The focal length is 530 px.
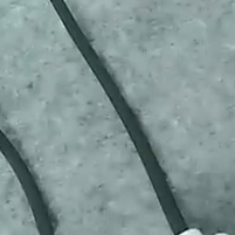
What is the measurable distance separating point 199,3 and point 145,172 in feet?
0.270

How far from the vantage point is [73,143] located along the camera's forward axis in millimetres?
225

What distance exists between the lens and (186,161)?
201mm

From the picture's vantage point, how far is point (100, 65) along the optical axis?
23.5 centimetres

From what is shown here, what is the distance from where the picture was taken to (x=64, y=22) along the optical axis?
250 mm

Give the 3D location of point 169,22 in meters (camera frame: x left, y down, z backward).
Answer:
(-0.023, -0.042, -0.237)

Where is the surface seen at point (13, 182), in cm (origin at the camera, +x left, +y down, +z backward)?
(4.3, 2.8, -22.6)

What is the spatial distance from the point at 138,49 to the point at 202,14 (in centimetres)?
3.2

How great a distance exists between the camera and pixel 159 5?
24.4 cm

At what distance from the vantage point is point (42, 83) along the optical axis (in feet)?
0.812

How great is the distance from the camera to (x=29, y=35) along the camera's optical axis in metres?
0.265

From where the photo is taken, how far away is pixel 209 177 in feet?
0.638

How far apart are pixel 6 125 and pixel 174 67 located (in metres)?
0.079

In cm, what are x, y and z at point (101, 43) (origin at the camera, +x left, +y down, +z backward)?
(0.7, -3.3, -24.6)

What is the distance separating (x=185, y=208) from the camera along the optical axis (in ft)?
0.631

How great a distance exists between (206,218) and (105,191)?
0.043 meters

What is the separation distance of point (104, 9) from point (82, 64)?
1.19 inches
